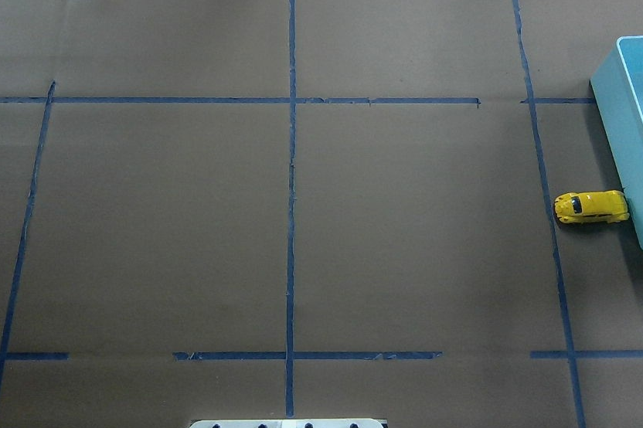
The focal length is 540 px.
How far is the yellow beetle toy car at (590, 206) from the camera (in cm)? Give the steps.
Actual span ≈ 10.5 cm
Edges: (554, 208), (627, 205)
Span in the image = √((627 − 554)² + (208 − 205)²) = 73 px
Distance = focal length × actual span ÷ span in the image = 540 × 10.5 ÷ 73 = 77.7 cm
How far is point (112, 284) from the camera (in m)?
0.789
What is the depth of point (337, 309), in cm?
77.9
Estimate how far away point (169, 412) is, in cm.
73.2
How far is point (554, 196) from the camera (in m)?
0.838
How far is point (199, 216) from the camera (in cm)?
82.6
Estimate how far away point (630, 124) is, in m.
0.807
